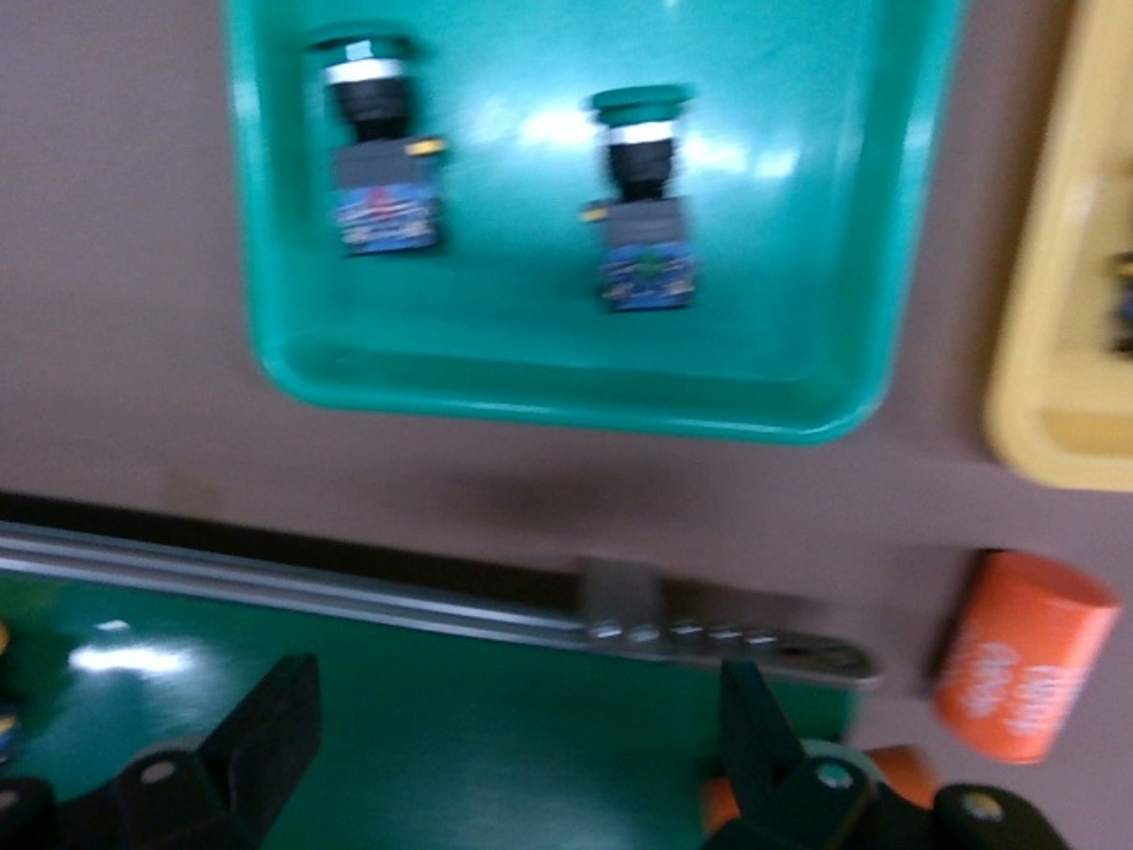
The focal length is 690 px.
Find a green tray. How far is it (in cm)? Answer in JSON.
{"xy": [530, 381], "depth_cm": 29.0}
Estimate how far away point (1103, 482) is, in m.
0.27
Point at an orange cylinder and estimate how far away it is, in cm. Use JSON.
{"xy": [1024, 659], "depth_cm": 28.4}
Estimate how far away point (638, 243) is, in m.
0.25
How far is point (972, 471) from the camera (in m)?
0.30
